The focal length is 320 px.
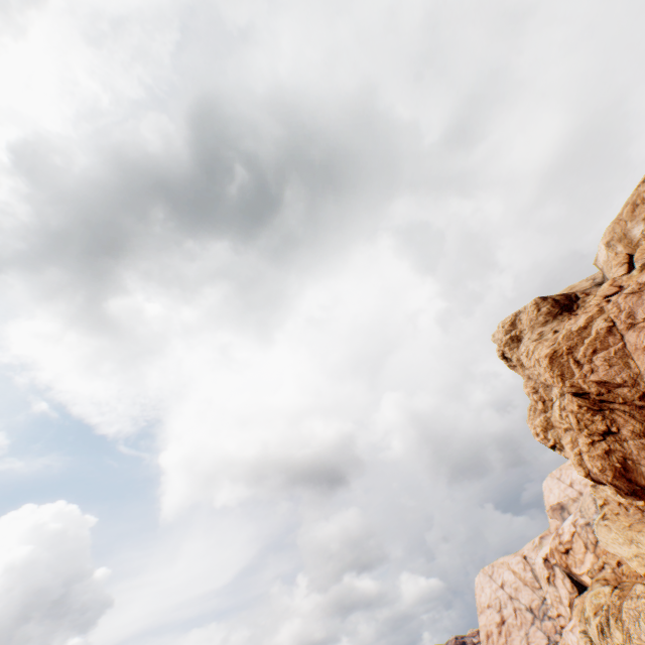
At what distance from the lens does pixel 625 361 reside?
20109 millimetres

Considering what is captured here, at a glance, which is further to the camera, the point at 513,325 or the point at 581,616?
the point at 581,616

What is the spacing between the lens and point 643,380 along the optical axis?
19172mm

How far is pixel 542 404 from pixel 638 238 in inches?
650

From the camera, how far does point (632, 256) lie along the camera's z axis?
93.0 ft

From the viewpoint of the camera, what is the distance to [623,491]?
21.3 m

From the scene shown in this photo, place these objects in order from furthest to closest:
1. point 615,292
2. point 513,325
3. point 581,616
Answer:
1. point 581,616
2. point 513,325
3. point 615,292

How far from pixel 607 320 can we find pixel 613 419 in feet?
21.4

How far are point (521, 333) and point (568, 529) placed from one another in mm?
76777

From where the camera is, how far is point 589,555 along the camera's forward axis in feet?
242

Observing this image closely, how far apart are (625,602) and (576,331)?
70.0 m

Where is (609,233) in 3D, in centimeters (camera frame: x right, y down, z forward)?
(2649, -824, 2980)

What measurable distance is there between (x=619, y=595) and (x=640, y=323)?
240 feet

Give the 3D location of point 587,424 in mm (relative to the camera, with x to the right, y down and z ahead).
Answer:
(18393, 7112, 22422)

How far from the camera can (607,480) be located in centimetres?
2191

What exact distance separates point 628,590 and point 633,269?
70.5 metres

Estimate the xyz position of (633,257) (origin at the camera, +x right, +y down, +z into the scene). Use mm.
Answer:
(26873, -5619, 27875)

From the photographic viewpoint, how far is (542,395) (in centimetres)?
2789

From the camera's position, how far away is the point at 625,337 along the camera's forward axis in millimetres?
20500

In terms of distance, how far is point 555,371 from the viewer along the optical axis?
23359mm

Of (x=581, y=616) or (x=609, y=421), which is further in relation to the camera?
(x=581, y=616)

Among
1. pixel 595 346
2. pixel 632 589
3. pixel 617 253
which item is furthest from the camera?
pixel 632 589

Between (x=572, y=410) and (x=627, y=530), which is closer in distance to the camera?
(x=572, y=410)
